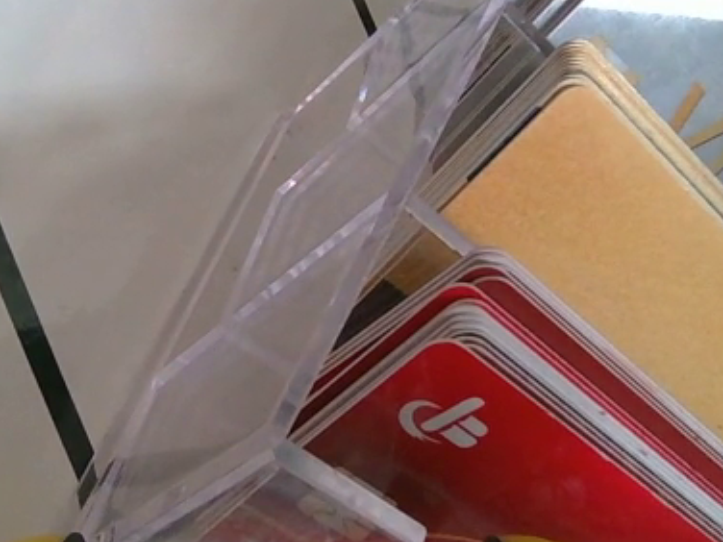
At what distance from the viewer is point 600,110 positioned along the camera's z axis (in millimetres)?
102

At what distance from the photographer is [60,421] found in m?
0.107

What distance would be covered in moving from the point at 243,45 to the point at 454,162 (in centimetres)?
6.4

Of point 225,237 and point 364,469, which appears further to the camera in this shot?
point 225,237

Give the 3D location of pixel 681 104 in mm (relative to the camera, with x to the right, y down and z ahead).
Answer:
(47, -25, 119)

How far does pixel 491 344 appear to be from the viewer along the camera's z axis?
3.49 inches

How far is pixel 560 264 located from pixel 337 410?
0.129 feet

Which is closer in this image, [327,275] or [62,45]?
[327,275]

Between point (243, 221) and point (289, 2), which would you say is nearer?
point (243, 221)

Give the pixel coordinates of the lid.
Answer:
[312, 195]

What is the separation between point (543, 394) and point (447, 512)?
20mm

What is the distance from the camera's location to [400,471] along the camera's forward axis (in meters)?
0.093

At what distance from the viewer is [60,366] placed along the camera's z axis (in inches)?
4.31

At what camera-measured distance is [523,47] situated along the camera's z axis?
108mm

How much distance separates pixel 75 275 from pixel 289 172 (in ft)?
0.158

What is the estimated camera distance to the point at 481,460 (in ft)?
0.309

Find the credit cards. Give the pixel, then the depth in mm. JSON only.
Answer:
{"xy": [564, 446], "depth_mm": 94}

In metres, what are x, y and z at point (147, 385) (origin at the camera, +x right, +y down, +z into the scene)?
(-0.034, 0.018, 0.117)

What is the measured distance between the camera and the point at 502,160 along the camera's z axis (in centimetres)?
10.3
